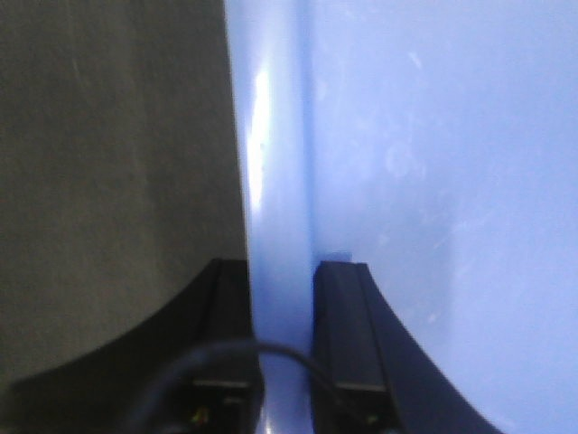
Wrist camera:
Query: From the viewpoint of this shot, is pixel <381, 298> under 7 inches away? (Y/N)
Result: Y
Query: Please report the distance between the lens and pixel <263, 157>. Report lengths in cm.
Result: approximately 11 centimetres
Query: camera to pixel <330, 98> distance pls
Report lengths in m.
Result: approximately 0.13 metres
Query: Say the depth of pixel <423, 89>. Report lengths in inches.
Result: approximately 5 inches
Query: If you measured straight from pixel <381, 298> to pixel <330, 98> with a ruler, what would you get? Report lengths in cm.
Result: approximately 6 centimetres
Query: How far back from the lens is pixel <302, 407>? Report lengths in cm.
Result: approximately 9 centimetres
